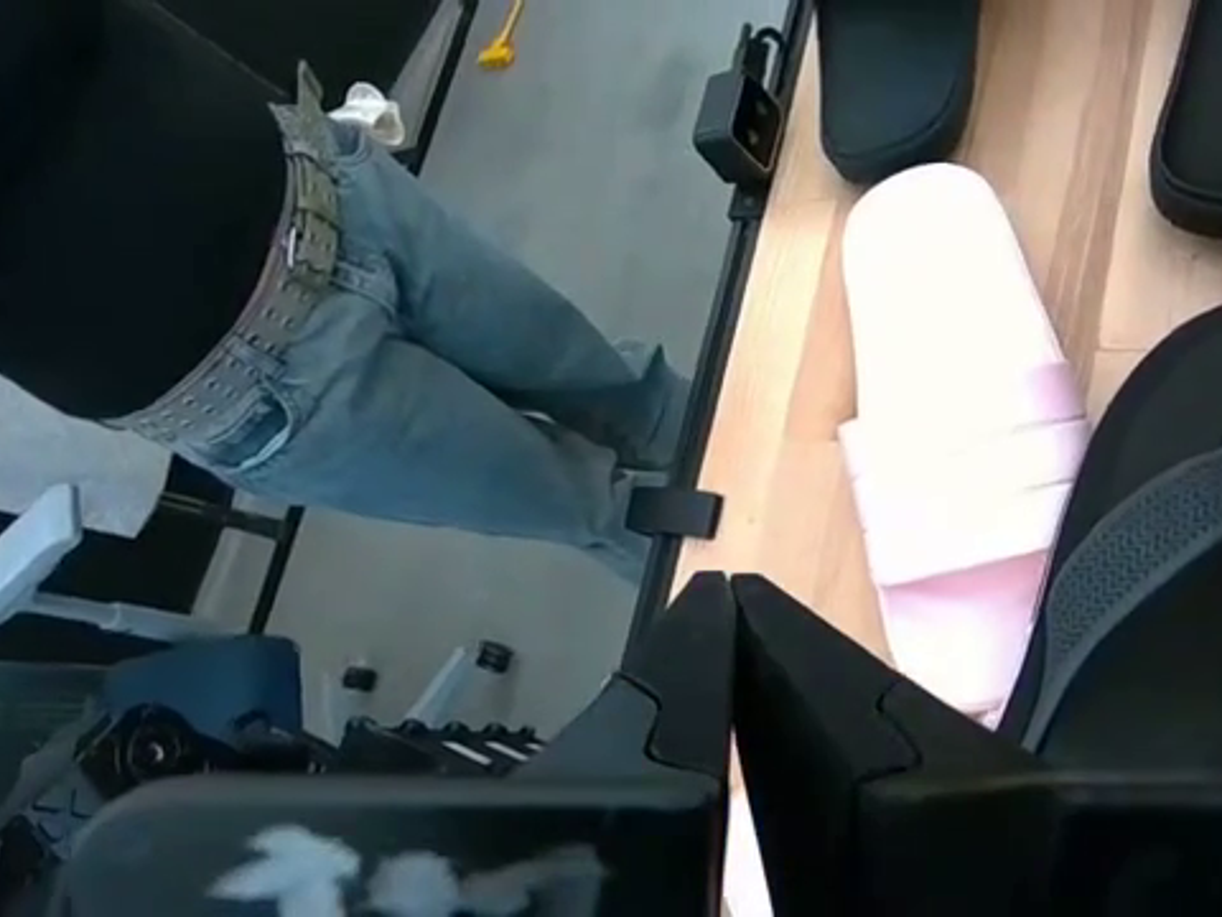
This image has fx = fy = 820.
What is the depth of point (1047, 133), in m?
0.397
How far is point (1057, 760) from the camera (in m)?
0.245
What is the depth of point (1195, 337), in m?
0.296
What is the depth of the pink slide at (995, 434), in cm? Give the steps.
Actual size ~ 9.4 cm
Endpoints: (845, 469), (1083, 415)
Apparent size = sqrt((1083 - 845)**2 + (469 - 415)**2) = 244 px
Depth = focal length * actual size / apparent size = 820 * 9.4 / 244 = 31.6 cm
